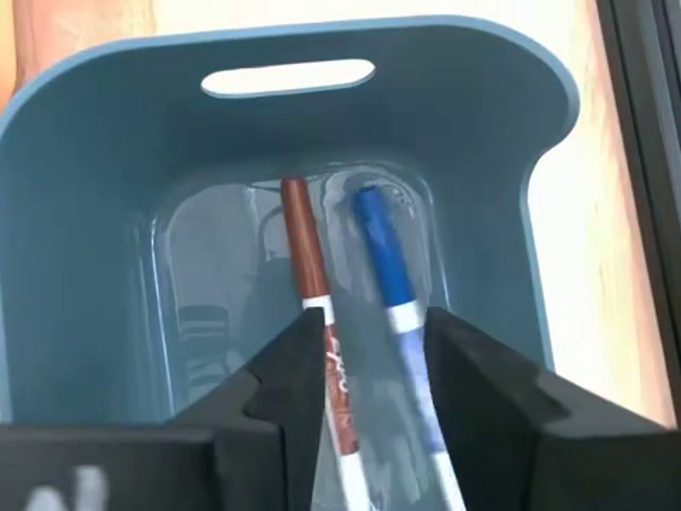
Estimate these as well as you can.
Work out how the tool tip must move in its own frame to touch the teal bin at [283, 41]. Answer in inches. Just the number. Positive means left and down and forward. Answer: [0.8, -2.5, 0.7]
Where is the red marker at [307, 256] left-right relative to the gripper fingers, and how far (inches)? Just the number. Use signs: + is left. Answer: 0.6
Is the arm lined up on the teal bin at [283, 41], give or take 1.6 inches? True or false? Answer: False
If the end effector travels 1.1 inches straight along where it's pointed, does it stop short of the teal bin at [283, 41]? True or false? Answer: False
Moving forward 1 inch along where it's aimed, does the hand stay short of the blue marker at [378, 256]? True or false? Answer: True
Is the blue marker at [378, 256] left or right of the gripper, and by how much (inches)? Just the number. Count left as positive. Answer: -0.4
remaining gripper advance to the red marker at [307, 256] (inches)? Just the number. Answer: 2.3
